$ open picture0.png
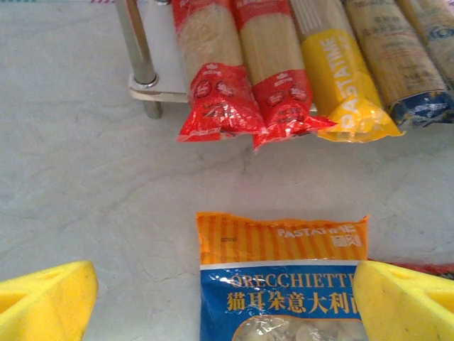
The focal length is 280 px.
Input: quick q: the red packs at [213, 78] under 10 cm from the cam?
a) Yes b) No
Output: b)
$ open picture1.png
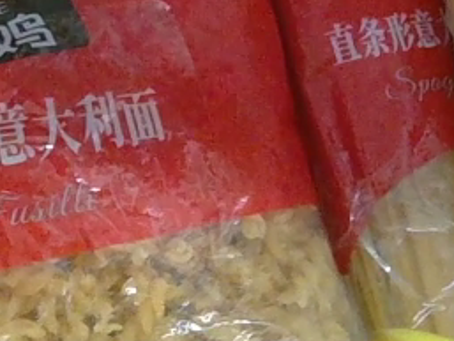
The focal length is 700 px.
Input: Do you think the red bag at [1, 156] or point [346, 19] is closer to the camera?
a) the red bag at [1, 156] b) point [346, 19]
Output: a)
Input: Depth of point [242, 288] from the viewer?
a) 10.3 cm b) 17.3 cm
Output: b)
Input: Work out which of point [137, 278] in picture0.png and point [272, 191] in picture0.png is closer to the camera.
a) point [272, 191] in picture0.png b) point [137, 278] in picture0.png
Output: b)
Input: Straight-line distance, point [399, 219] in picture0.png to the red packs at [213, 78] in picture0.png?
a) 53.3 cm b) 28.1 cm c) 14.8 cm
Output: b)
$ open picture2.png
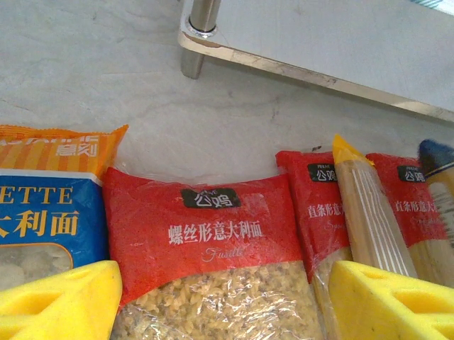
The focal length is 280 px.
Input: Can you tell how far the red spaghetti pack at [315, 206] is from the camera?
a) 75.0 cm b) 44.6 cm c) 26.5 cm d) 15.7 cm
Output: c)
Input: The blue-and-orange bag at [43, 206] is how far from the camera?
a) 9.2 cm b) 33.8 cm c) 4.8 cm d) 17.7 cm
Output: d)
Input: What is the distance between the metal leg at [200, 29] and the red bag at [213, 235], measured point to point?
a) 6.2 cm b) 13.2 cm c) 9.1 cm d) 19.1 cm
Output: d)
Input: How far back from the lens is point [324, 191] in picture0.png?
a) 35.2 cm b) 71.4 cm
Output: a)
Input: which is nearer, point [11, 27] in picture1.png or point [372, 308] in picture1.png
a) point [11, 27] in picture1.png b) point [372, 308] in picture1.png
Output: a)
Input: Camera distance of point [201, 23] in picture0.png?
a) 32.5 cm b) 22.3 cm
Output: a)
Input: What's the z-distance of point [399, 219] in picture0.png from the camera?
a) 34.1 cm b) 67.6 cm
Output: a)
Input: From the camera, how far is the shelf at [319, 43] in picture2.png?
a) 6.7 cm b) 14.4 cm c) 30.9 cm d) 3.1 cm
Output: c)
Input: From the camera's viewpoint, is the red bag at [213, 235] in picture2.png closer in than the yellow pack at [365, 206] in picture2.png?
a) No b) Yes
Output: b)
